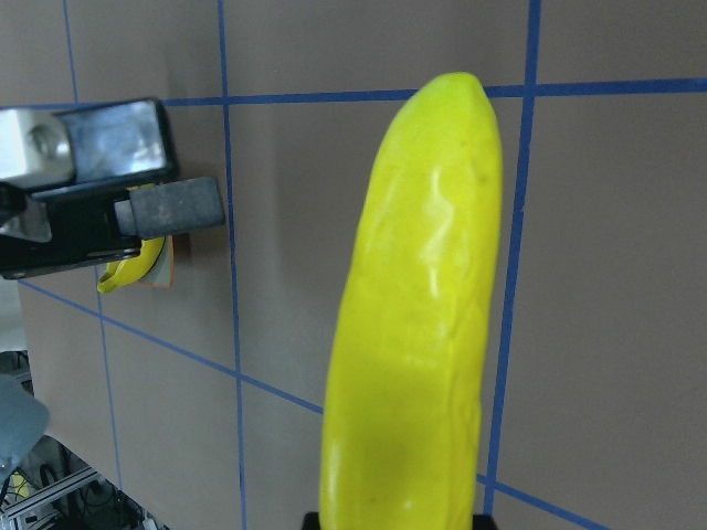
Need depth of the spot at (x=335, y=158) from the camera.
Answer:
58.3 cm.
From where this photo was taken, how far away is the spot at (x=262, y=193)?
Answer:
66.7 cm.
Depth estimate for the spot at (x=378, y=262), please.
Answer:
13.0 cm.
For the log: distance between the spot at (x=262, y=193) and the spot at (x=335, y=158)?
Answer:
13.2 cm.
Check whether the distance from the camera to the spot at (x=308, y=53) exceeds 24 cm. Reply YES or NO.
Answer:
YES.
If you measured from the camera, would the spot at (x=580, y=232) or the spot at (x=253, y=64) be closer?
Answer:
The spot at (x=580, y=232).
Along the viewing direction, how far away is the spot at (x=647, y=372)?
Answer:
42.9 cm.
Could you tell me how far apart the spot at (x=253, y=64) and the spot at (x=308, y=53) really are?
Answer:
9.1 cm.
